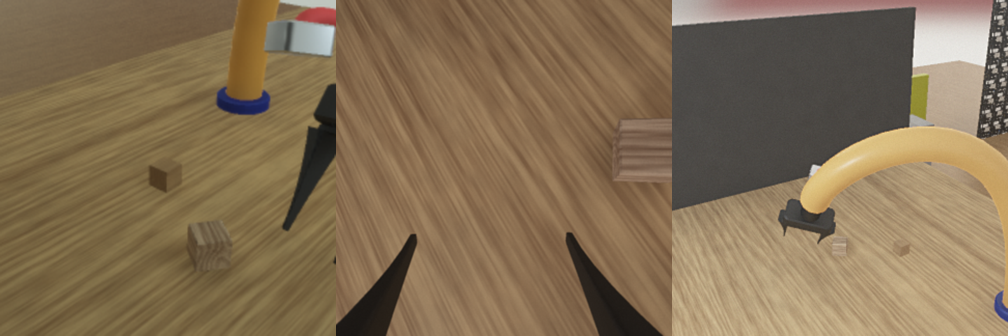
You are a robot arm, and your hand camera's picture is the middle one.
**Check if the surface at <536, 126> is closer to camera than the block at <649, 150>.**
No.

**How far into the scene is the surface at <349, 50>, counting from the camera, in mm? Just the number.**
289

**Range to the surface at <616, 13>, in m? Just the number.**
0.230

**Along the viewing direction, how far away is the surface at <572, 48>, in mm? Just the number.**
234

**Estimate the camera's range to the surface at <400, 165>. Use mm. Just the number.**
254

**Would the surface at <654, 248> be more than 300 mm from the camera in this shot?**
No.

